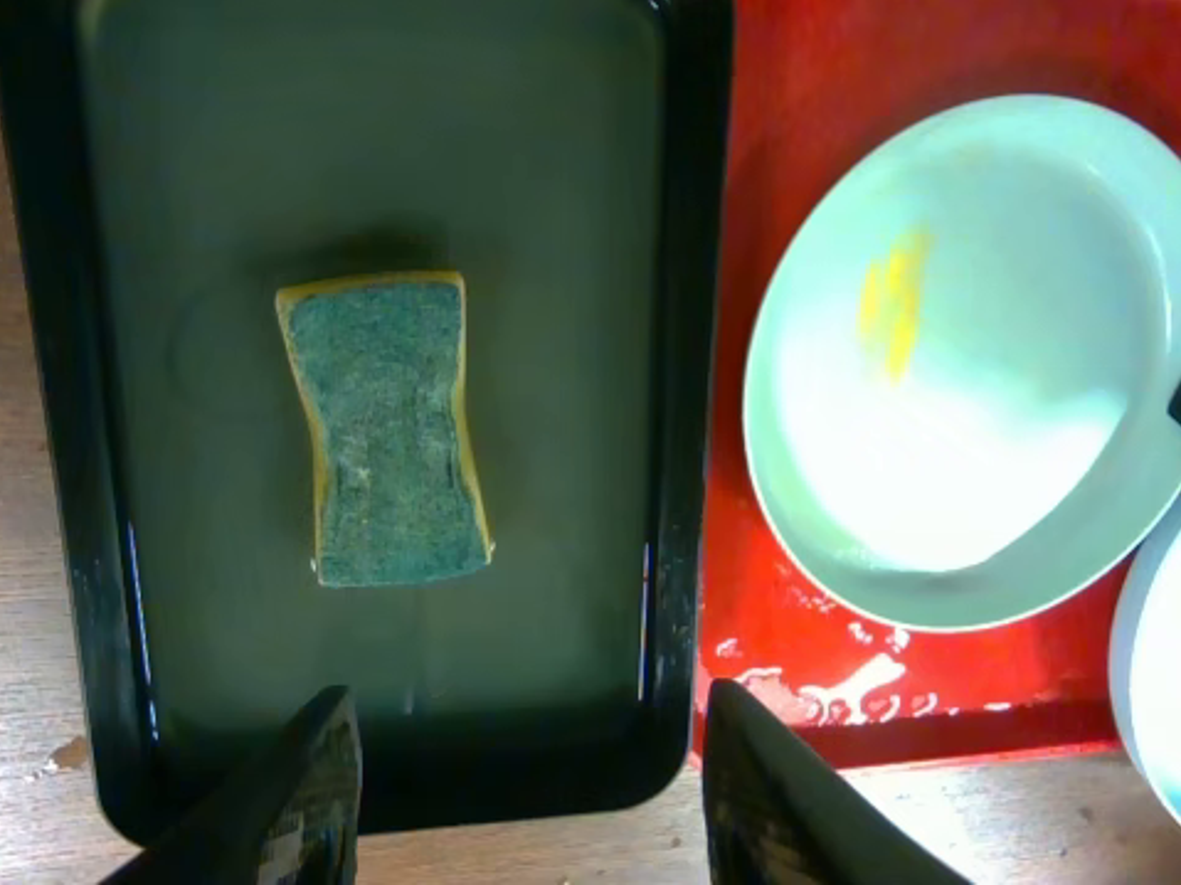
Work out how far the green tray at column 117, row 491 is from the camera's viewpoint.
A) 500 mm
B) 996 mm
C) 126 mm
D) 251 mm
D
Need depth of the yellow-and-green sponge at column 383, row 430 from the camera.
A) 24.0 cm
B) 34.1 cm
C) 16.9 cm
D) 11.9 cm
A
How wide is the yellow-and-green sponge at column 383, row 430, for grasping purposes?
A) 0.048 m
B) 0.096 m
A
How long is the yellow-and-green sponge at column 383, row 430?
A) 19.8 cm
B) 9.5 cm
B
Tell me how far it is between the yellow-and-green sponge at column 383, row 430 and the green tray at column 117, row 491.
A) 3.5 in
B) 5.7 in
A
